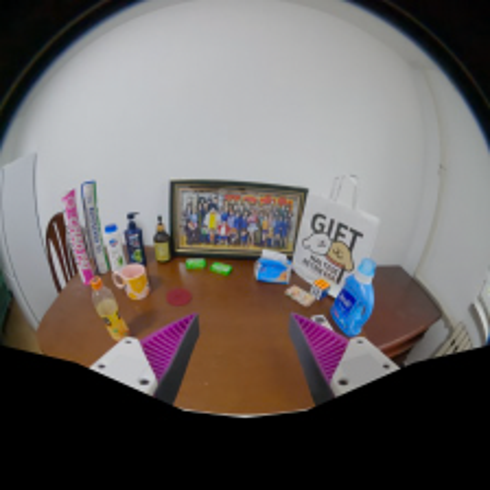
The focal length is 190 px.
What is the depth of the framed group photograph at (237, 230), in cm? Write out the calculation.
Physical span ≈ 33.7 cm
Endpoints: (236, 257), (239, 182)
Apparent span = √((239 - 236)² + (257 - 182)²) = 75 px
Depth = focal length · physical span / apparent span = 190 · 33.7 / 75 = 85.4 cm
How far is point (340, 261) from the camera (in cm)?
64.7
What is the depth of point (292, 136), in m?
0.769
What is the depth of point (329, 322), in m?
0.564
